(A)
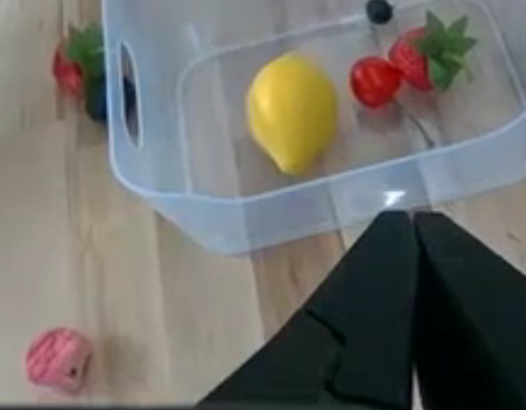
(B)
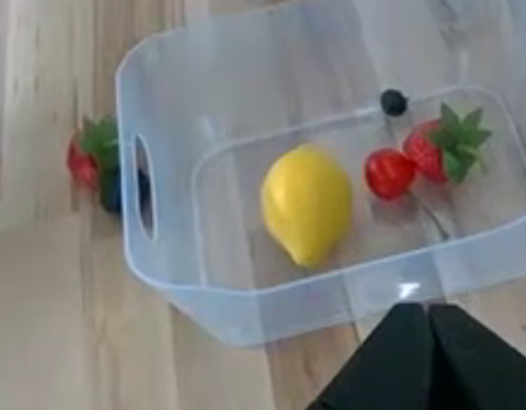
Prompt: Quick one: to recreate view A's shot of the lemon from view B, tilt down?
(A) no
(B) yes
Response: B

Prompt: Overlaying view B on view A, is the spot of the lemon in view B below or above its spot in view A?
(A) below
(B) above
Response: A

